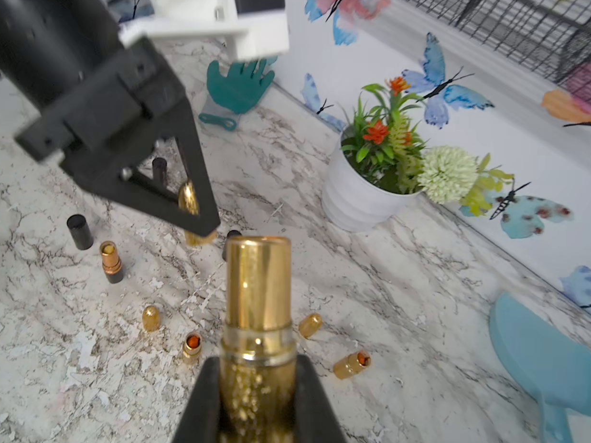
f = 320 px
### Next: depth of the spot at pixel (338, 161) minus depth of the cap at (188, 200).
A: 25.4 cm
B: 13.4 cm
C: 7.1 cm
A

### Depth-wise, how much farther is the spot at pixel (515, 238) than the spot at pixel (375, 439)?
A: 42.8 cm
B: 12.9 cm
C: 23.5 cm
C

### Is the spot at pixel (4, 48) nearer to the point the photo was taken from than the bare inner tube at (259, 281)?
A: No
B: Yes
A

### Which is closer to where the photo was taken from, the spot at pixel (359, 427) or the spot at pixel (85, 324)?
A: the spot at pixel (85, 324)
B: the spot at pixel (359, 427)
A

### Estimate the camera's range to the spot at pixel (73, 169).
A: 6.8 cm
B: 12.1 cm
C: 21.8 cm
B

